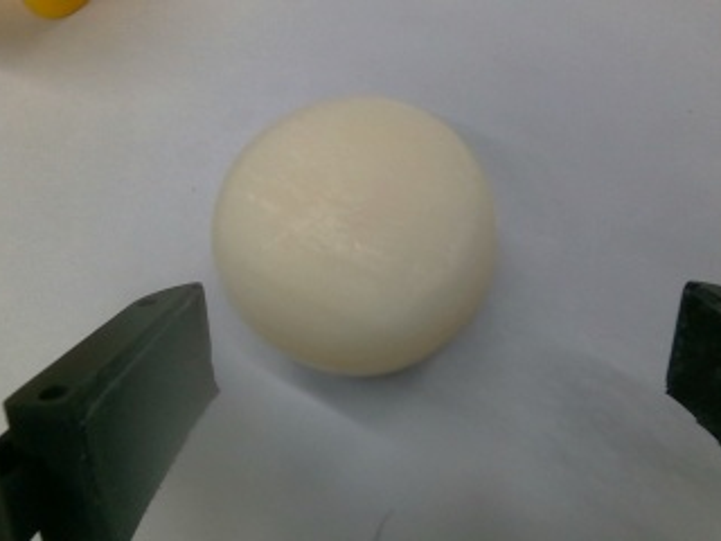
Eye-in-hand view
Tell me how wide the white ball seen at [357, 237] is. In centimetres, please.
Approximately 6.4 centimetres.
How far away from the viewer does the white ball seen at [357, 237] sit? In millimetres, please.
Maybe 107 millimetres.
